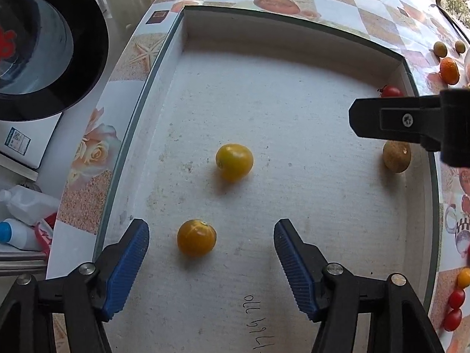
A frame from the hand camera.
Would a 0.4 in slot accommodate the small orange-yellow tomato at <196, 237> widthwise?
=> no
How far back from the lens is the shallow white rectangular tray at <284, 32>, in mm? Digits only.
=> 168
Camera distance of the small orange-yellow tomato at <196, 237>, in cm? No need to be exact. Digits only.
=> 12
